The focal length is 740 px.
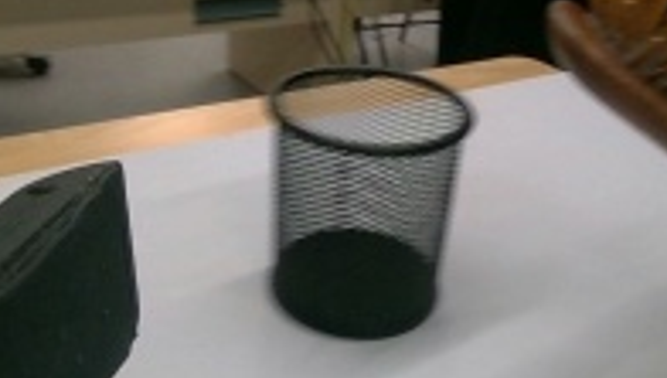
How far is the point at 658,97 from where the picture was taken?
235mm

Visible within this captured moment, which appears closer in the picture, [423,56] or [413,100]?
[413,100]

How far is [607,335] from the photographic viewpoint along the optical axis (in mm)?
344

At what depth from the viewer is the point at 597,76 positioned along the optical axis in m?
0.241

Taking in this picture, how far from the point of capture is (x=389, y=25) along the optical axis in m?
1.865

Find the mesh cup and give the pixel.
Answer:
(369, 199)

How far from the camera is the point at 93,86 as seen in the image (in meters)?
2.093

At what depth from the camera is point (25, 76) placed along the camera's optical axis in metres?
2.128

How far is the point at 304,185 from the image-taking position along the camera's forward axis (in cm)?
30.1

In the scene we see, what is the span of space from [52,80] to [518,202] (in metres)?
1.901

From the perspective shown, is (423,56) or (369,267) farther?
(423,56)

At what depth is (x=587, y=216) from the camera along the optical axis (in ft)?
1.457

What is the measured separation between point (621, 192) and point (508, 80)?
24.1cm

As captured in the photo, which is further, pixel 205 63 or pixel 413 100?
pixel 205 63

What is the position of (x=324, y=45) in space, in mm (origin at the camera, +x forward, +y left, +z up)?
(1786, 18, 349)

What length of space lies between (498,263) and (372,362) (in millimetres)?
106

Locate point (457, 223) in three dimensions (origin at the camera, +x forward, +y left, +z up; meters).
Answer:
(0.427, -0.073, -0.019)

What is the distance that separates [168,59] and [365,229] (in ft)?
6.906
